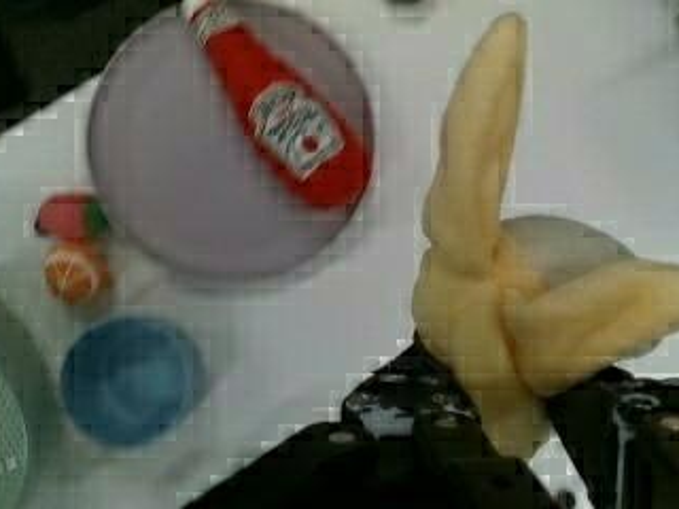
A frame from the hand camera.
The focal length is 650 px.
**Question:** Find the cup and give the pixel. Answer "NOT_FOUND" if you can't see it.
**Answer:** column 130, row 378

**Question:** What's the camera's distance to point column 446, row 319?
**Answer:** 6.1 inches

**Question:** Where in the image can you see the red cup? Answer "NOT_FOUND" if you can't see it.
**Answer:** NOT_FOUND

